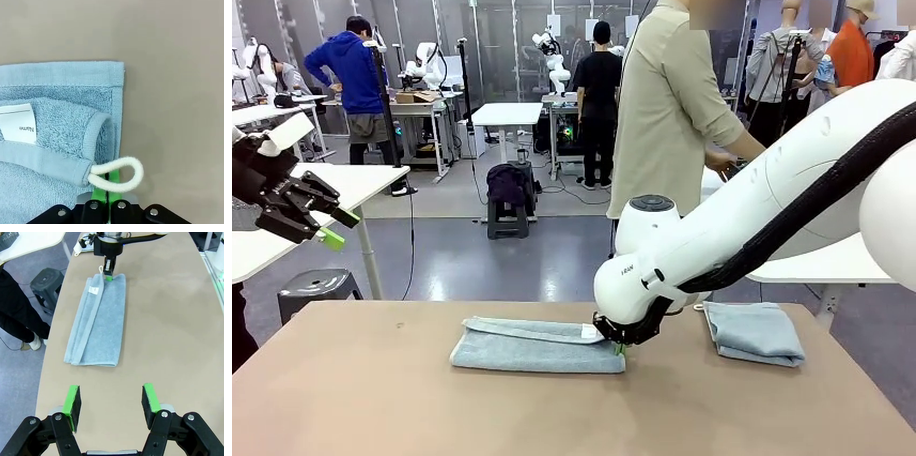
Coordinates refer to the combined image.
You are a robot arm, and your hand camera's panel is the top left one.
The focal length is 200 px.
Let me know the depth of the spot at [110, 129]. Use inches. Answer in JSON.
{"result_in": 5.7}
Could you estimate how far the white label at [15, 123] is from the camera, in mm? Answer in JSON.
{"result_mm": 141}
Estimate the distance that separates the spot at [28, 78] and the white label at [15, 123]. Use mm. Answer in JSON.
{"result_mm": 37}
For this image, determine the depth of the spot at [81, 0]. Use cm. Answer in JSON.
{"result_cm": 14.1}
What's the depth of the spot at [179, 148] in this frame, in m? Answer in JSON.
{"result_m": 0.153}
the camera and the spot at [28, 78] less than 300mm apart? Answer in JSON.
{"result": true}
